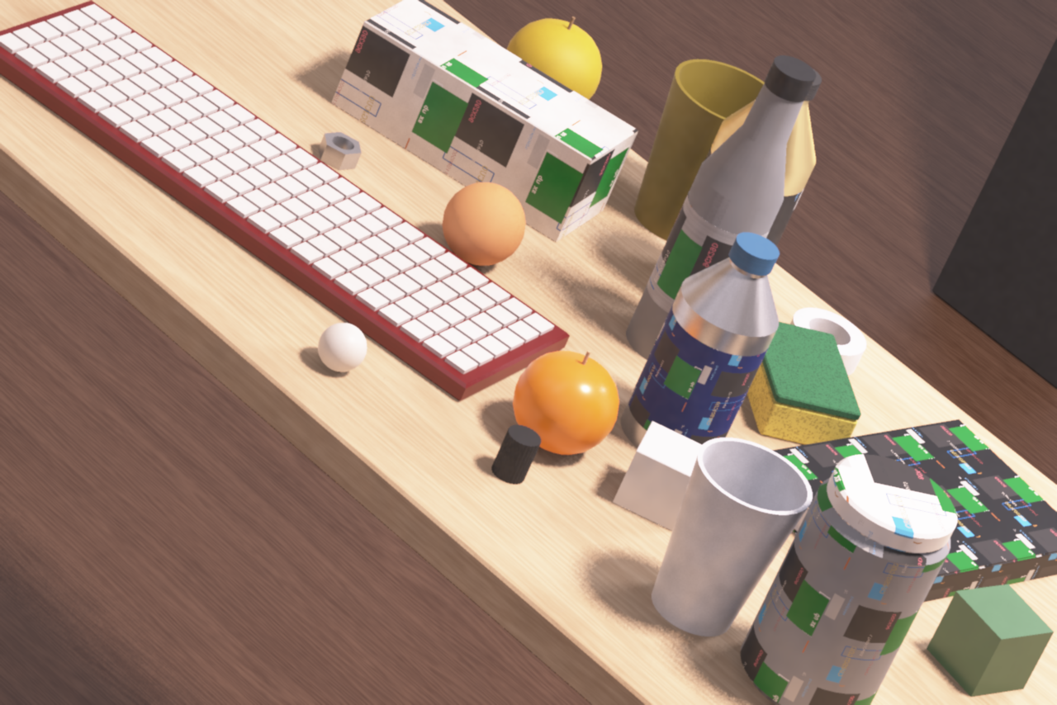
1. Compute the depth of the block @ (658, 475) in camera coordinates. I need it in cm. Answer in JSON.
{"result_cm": 292}
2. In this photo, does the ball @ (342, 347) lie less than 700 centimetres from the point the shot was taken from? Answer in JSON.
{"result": true}
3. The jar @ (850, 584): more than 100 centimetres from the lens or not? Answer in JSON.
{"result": true}
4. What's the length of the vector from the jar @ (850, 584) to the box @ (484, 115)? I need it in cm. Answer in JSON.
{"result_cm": 57}
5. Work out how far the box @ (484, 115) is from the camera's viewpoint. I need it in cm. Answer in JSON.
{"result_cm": 319}
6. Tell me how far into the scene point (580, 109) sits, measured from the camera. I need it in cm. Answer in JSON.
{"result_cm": 322}
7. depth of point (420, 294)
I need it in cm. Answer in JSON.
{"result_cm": 304}
